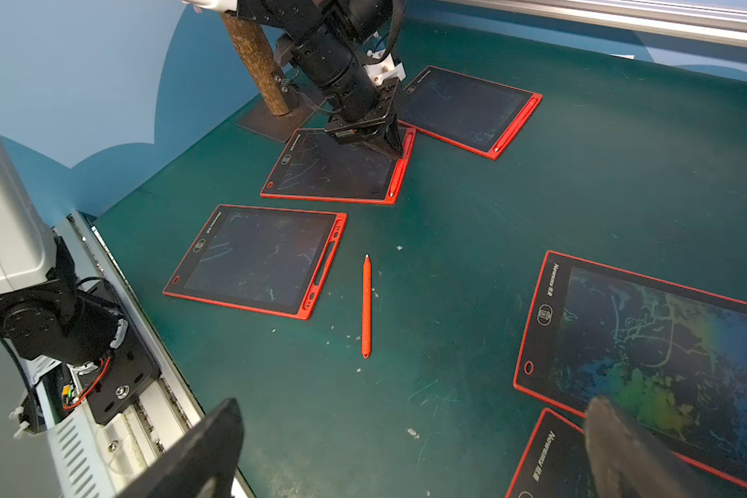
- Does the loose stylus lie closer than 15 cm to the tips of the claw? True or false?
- False.
